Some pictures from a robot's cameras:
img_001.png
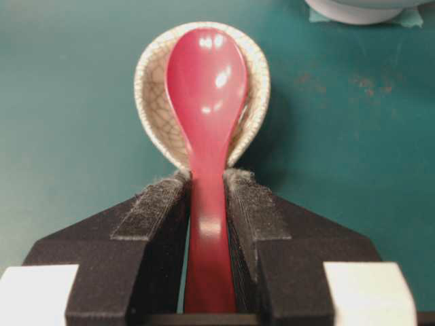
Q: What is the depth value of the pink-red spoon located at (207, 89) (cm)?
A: About 20.1 centimetres
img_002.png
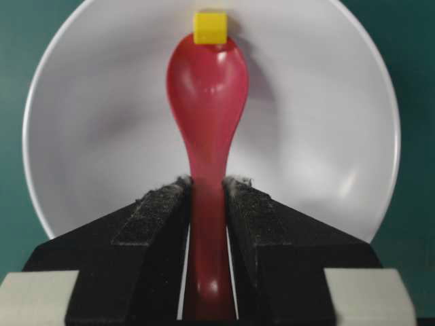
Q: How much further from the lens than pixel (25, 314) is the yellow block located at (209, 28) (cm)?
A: About 11.3 centimetres
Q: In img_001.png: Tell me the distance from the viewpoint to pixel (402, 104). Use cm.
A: About 22.7 centimetres
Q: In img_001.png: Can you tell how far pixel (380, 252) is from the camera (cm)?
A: About 18.4 centimetres
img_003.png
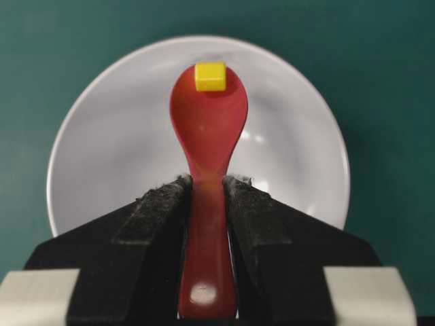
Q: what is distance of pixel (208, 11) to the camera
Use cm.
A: About 31.5 centimetres
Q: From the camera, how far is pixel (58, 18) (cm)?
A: About 32.2 centimetres
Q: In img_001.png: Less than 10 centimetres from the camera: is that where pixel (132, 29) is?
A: No
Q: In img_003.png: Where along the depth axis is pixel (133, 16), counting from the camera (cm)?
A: About 31.8 centimetres
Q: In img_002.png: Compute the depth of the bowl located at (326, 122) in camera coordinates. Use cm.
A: About 20.8 centimetres
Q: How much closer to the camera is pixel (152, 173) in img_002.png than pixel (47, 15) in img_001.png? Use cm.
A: 4.1 centimetres
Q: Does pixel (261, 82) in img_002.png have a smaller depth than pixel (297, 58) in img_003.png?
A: Yes
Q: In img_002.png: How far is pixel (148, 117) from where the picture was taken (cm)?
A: About 23.0 centimetres
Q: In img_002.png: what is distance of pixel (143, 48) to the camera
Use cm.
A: About 21.3 centimetres
